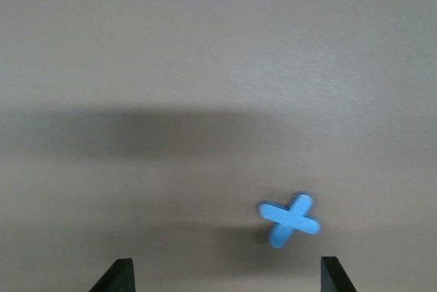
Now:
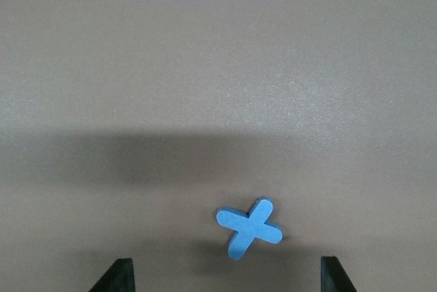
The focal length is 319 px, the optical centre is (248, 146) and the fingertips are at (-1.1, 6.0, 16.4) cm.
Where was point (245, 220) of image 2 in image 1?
[286, 213]
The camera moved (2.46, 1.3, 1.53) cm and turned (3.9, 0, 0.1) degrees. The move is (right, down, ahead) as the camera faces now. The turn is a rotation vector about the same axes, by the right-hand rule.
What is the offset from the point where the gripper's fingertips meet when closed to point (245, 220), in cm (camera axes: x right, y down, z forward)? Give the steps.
In image 1: (286, 213)
Lens distortion: small
Corrected for the turn = (286, 213) rotated by (-3.9, 0, -0.1) degrees = (287, 236)
Parallax in x = 287 - 245 = 42 px
Pixels from centre = 287 - 248 = 39 px
Depth = (focal length * move right - pixels from centre * move ahead) / parallax = (319 * 2.46 - 39 * 1.53) / 42 = (784.74 - 59.67) / 42 = 725.07 / 42 = 17.3 cm
Right of the camera = (x - centre x) * depth / focal length = (245 - 248) * 17.3 / 319 = -0.2 cm
Down from the camera = (y - centre y) * depth / focal length = (220 - 146) * 17.3 / 319 = 4.0 cm
Offset = (right, down, depth) - fingertips = (-0.2, 4.0, 17.3) - (-1.1, 6.0, 16.4) = (0.9, -2.0, 0.9) cm
Between the fingers? maybe
